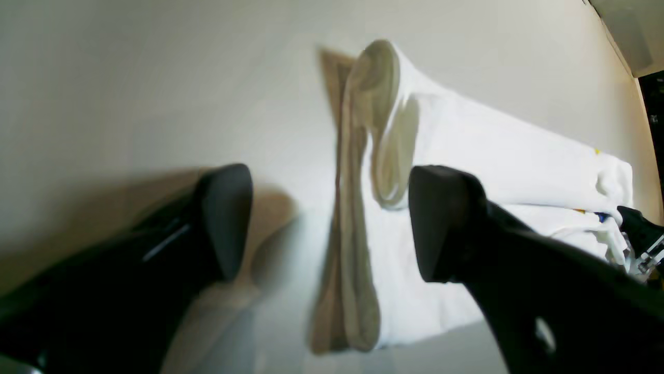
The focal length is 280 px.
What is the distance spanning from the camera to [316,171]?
15.2 cm

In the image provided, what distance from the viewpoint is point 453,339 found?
19.2cm

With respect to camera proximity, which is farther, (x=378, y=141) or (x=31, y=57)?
(x=378, y=141)

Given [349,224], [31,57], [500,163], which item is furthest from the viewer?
[500,163]

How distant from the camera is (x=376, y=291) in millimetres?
155

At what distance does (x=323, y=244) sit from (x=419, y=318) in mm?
83

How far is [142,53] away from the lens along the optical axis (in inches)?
4.52

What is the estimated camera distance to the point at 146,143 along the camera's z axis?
0.369ft

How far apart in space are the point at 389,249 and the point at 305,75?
4.33 inches

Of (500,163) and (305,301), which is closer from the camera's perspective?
(305,301)

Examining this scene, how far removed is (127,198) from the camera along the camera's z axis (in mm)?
107

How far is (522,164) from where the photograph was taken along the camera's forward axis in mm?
235

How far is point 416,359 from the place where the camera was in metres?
0.17

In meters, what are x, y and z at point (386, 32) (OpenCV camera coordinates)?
(0.033, -0.108, 0.193)

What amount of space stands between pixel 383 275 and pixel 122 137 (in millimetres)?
140

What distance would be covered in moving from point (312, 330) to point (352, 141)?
102 millimetres

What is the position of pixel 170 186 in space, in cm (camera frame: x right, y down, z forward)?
(-6.8, -0.2, 11.5)

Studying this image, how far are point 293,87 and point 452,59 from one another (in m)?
0.15

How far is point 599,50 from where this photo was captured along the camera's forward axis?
465 millimetres

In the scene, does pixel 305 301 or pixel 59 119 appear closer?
pixel 59 119

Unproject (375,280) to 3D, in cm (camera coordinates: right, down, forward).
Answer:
(2.1, 5.0, 15.7)

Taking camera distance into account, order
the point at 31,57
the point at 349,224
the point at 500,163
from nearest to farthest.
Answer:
1. the point at 31,57
2. the point at 349,224
3. the point at 500,163

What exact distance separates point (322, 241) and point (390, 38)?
146 mm
